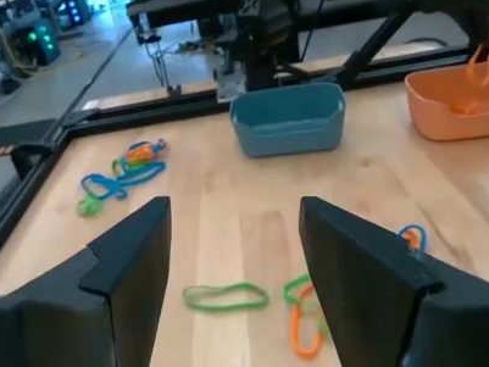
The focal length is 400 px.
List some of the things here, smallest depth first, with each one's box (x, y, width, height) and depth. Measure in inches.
green rubber band: [183, 282, 86, 30], 14.5 in
green rubber band: [77, 194, 25, 23], 20.6 in
blue rubber band: [80, 161, 86, 40], 21.6 in
teal plastic bin: [230, 83, 115, 74], 23.2 in

